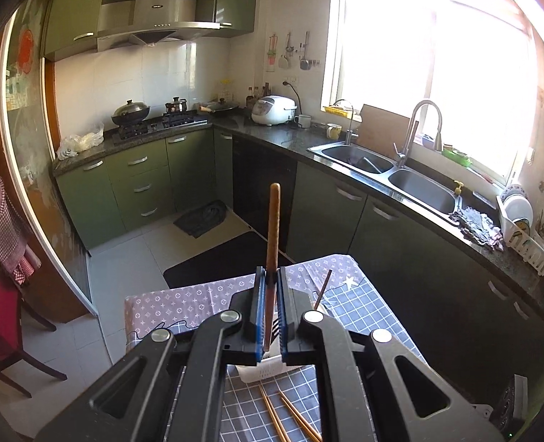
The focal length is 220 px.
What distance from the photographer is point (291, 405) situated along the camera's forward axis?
0.286 m

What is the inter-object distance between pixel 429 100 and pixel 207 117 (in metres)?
1.617

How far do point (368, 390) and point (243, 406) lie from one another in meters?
0.362

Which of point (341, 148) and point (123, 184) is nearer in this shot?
point (341, 148)

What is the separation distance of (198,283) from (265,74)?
178.2 centimetres

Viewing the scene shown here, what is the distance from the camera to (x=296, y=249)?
4.514 feet

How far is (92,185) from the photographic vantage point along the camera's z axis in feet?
3.709

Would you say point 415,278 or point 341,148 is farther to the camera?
point 341,148

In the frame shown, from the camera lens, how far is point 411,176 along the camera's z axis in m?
0.989

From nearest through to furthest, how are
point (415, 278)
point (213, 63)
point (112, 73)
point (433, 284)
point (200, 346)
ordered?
1. point (200, 346)
2. point (433, 284)
3. point (415, 278)
4. point (112, 73)
5. point (213, 63)

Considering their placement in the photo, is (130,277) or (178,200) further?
(178,200)

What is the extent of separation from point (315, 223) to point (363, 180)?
380 mm

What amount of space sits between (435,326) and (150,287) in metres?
1.641

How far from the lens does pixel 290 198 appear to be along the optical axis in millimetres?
1232

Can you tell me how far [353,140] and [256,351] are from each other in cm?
142.1

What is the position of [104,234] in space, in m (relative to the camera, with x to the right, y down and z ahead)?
(-1.316, 0.106, 1.362)

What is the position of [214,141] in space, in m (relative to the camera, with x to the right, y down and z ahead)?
(-0.454, -0.636, 1.636)

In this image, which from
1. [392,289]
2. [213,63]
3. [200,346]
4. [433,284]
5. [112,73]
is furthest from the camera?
[213,63]

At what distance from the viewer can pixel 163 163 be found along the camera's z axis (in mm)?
1453

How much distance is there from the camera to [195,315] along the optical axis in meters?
0.428

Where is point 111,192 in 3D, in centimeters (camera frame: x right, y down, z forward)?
(-115.0, -20.7, 126.0)

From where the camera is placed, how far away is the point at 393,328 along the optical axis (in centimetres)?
41.4

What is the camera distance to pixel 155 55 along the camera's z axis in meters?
1.317
